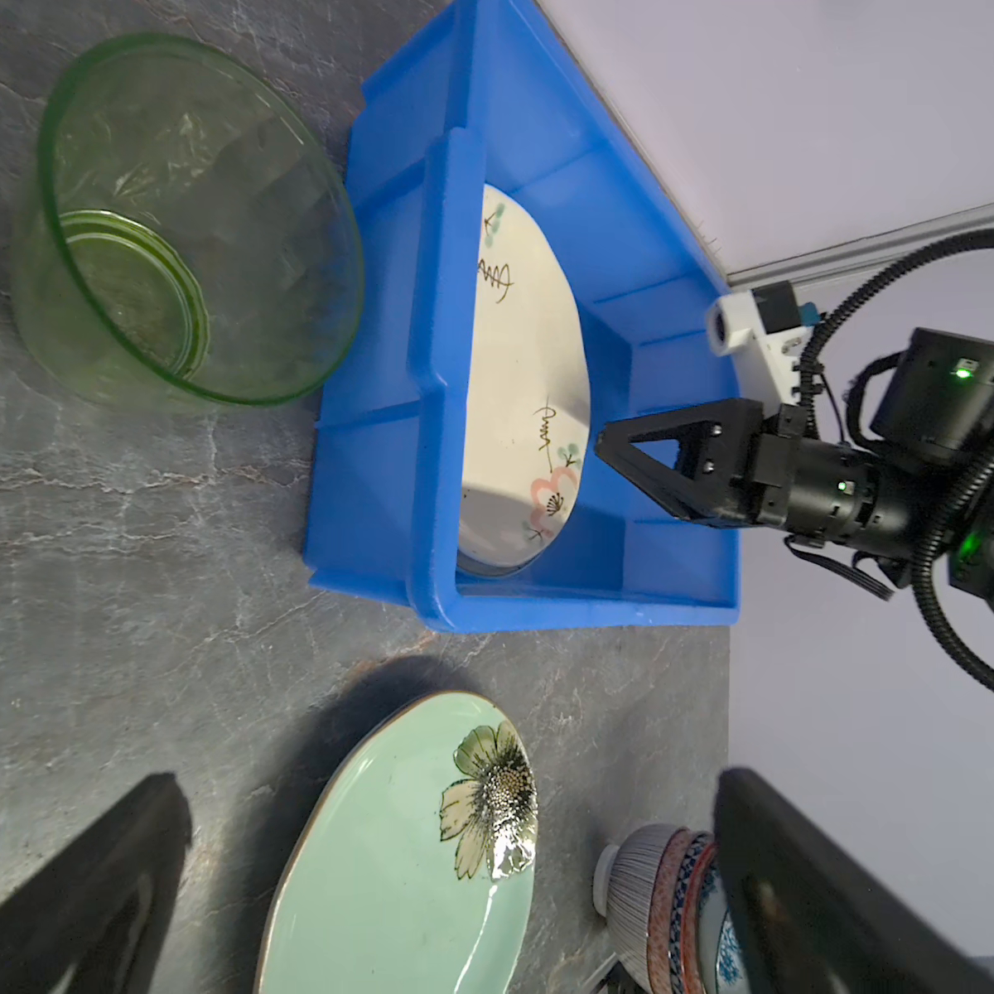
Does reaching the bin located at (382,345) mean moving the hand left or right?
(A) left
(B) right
(A)
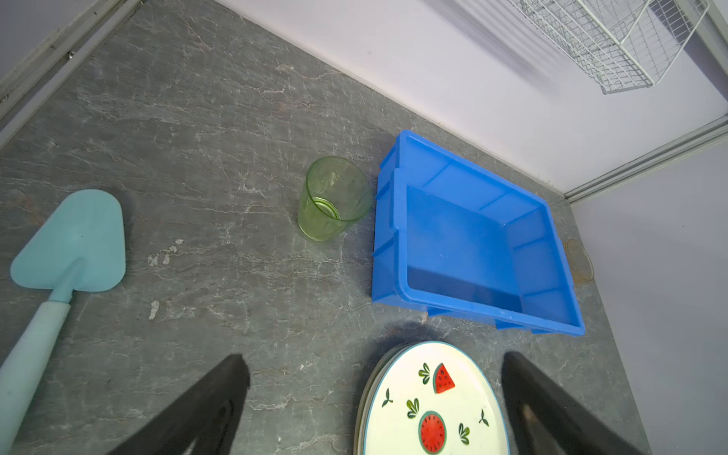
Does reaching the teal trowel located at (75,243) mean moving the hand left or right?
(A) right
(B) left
(B)
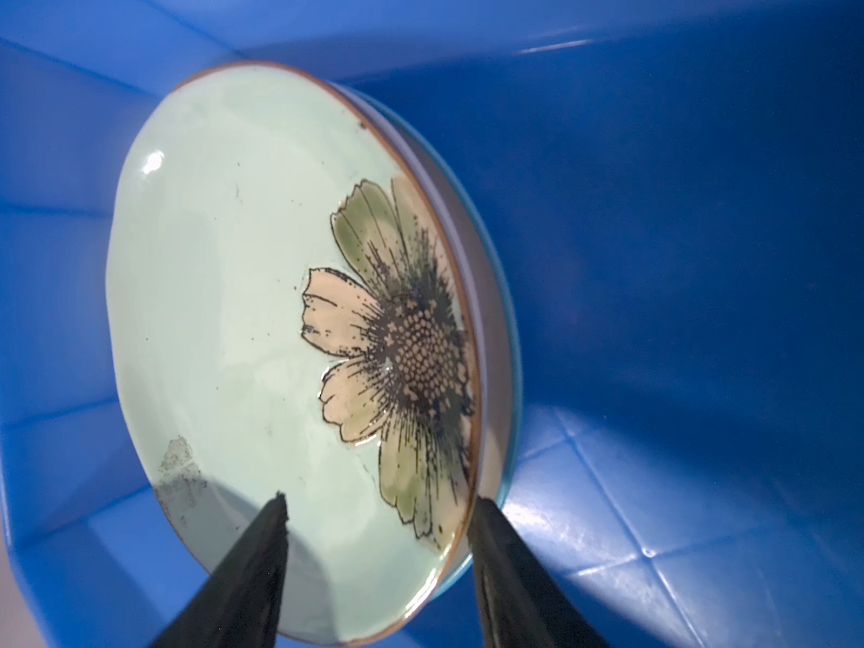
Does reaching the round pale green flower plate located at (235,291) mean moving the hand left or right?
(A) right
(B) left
(B)
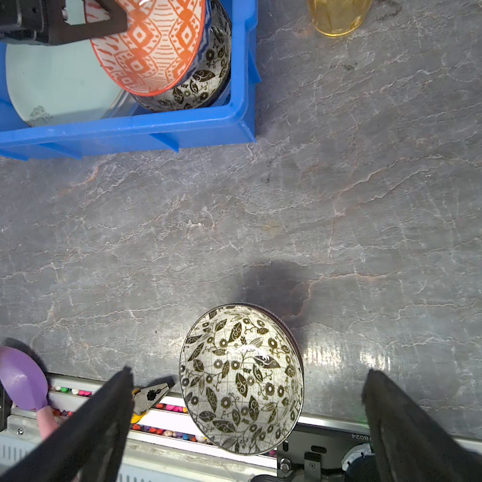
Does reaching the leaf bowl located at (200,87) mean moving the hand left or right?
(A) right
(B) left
(B)
